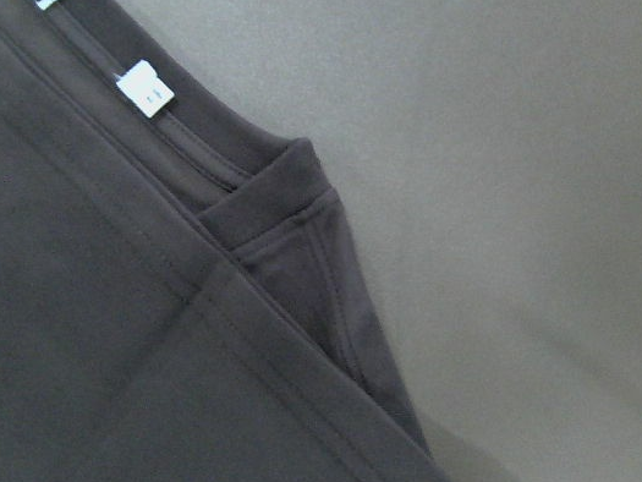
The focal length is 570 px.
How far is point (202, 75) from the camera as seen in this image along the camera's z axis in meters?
0.194

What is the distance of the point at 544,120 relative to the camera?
0.597ft

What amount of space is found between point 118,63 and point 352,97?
3.19 inches

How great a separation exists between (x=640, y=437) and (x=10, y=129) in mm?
227

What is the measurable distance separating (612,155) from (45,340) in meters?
0.193

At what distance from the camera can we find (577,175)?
0.179m

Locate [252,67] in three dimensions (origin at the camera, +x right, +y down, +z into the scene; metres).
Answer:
(-0.023, -0.058, 0.192)

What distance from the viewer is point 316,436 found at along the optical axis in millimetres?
175

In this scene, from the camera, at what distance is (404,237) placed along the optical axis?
18.1cm

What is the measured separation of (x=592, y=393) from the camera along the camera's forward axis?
17.1 centimetres

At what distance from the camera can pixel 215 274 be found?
0.183 meters

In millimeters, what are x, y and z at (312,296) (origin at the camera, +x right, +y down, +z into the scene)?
(-3, 18, 181)

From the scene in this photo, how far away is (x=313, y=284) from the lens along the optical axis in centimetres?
18.1

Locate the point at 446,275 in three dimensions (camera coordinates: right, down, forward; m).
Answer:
(0.040, 0.011, 0.179)

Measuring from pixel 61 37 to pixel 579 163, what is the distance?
0.177 meters

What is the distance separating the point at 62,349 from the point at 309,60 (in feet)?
0.417

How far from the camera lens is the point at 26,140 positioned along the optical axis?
0.194 metres

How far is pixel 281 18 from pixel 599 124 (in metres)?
0.108

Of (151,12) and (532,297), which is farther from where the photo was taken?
(151,12)
